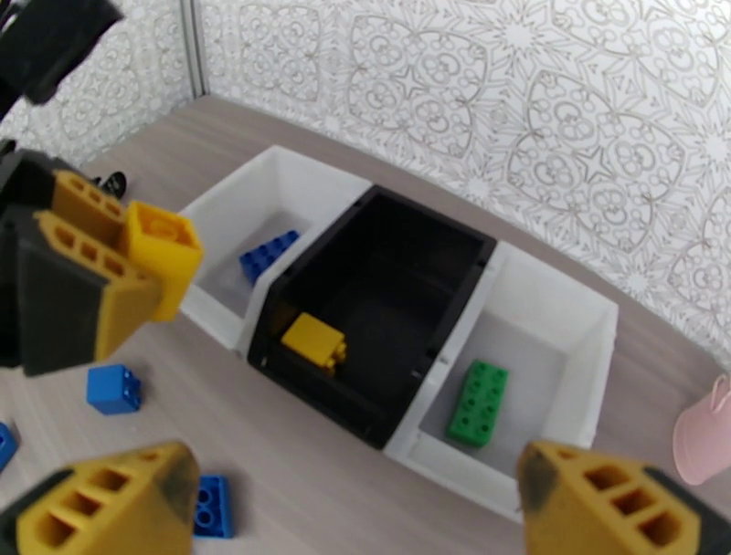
### If the green brick at <481, 400> and the blue cube at <112, 386> swapped places, on which side of the blue cube at <112, 386> would the green brick at <481, 400> then be in the image, left or right? Answer in JSON.
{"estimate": "left"}

### If this photo were printed as a transparency, would the green brick at <481, 400> appear on the right or left when viewed face-down? Answer in JSON.
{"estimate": "left"}

